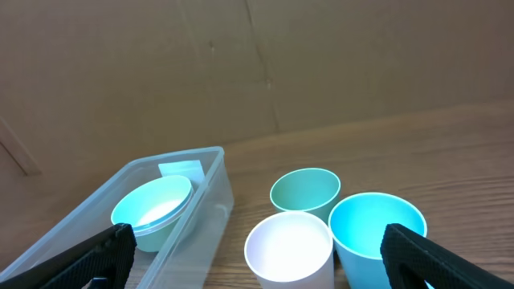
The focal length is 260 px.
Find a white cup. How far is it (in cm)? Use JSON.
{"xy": [290, 242], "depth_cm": 23.6}
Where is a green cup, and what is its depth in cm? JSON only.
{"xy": [306, 189], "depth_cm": 32.6}
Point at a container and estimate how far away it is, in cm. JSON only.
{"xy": [173, 268], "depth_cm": 24.9}
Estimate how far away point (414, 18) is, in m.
0.49
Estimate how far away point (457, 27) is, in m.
0.48
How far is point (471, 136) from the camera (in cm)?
43.1
